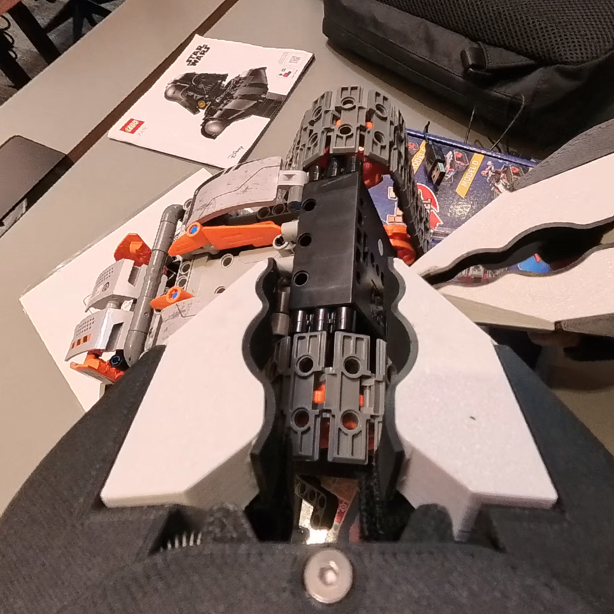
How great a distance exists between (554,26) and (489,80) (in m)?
0.06

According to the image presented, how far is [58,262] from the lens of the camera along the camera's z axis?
0.40m

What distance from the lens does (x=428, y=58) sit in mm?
360

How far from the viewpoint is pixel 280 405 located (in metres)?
0.11

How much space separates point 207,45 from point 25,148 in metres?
0.26

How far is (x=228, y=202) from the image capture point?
0.552 feet

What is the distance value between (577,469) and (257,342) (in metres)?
0.07

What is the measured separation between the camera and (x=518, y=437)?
0.07m

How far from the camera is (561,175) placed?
150 mm

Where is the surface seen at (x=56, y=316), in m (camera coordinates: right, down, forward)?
(-0.225, 0.008, 0.371)

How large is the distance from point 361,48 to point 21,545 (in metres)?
0.49

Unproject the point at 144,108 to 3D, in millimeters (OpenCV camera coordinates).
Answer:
(-191, -237, 479)

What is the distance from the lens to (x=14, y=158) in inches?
18.96

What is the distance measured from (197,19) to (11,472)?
583 mm

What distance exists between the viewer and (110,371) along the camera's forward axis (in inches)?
7.18

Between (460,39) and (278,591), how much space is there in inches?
16.93

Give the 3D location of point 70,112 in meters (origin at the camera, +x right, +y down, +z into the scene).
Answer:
(-0.290, -0.242, 0.504)

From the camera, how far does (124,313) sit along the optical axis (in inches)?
7.38
